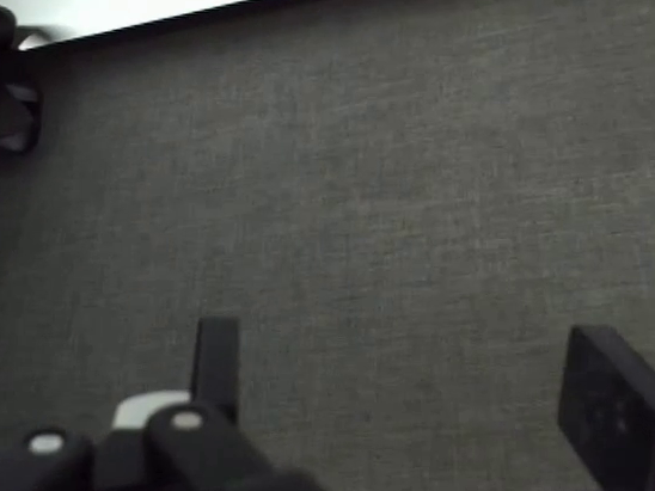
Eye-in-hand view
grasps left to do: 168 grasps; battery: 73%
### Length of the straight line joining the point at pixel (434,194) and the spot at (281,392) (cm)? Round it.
15 cm

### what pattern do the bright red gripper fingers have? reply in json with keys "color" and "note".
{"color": "black", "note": "the gripper fingers aren't bright red, they're dark, and no clear pattern shows on them"}

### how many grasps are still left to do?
168 grasps

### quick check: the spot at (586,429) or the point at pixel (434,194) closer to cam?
the spot at (586,429)

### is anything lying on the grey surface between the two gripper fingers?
no, the grey surface between the gripper fingers is empty.

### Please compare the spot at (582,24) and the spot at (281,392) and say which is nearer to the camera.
the spot at (281,392)

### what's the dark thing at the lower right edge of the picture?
a gripper finger

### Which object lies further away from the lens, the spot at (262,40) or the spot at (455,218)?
the spot at (262,40)

